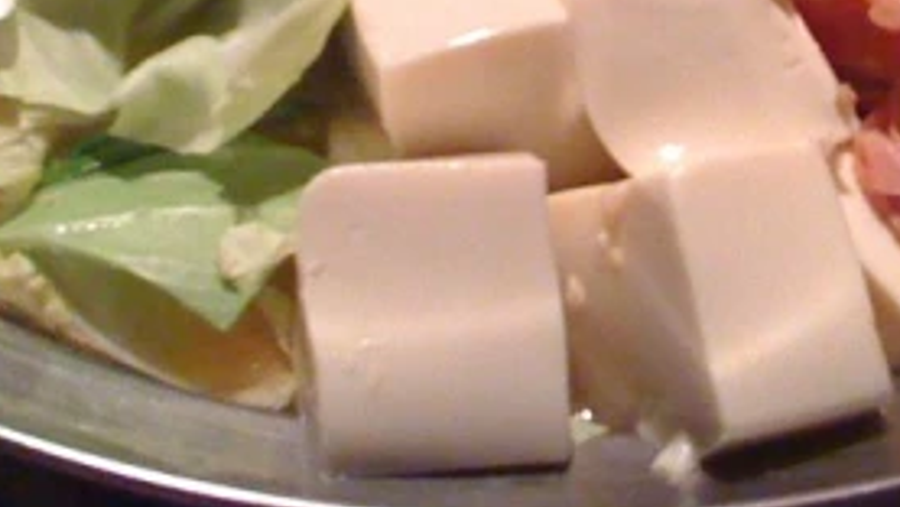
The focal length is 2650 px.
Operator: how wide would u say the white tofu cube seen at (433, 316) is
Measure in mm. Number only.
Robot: 40
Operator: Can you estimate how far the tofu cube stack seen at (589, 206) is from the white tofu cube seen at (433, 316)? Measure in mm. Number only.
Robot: 28
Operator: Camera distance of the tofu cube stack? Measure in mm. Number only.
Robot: 355
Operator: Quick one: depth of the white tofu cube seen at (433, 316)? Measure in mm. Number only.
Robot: 341
